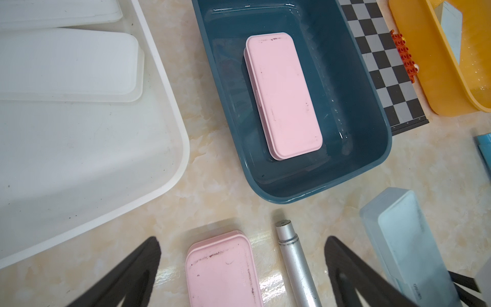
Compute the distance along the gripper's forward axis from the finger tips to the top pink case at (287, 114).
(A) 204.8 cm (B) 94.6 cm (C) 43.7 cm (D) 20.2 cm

(D)

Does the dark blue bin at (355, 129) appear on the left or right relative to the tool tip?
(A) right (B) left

(A)

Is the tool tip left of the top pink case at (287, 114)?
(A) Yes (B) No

(A)

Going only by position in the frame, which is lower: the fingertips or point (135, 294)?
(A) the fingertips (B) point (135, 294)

(B)

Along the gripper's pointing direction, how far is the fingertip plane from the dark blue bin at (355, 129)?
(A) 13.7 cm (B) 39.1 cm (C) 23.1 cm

(C)

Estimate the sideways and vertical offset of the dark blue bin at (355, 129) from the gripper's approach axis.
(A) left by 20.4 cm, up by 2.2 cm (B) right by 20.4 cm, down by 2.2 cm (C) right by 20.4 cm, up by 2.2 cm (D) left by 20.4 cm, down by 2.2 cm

(B)

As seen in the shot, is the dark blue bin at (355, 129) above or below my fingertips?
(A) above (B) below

(A)

